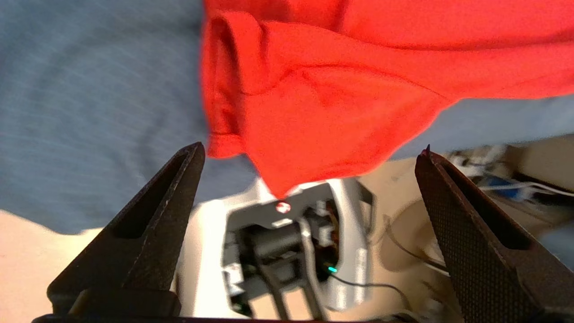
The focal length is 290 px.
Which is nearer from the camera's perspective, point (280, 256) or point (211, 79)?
point (211, 79)

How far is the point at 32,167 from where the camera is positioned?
0.166 m

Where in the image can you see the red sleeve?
(336, 89)

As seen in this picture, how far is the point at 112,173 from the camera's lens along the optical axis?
18.7 cm

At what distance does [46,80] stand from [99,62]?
26mm

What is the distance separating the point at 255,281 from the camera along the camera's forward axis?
0.783 metres

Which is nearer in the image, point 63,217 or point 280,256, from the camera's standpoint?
point 63,217

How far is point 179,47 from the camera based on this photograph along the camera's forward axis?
0.532 feet

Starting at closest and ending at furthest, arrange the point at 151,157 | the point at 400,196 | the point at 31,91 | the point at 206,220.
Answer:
the point at 31,91, the point at 151,157, the point at 206,220, the point at 400,196

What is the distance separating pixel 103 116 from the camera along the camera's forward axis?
0.164 metres

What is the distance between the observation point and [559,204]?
1266 millimetres

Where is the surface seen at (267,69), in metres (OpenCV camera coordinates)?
(-0.010, -0.051, 0.155)

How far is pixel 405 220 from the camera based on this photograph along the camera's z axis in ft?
4.211

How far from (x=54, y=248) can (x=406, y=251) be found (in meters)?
1.317

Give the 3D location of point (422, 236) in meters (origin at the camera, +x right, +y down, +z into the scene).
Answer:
(0.620, 0.322, 1.331)

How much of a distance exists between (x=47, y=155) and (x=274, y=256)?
0.647 metres

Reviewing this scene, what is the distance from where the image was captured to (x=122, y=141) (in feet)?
0.577

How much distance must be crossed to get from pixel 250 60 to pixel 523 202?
165.5 cm
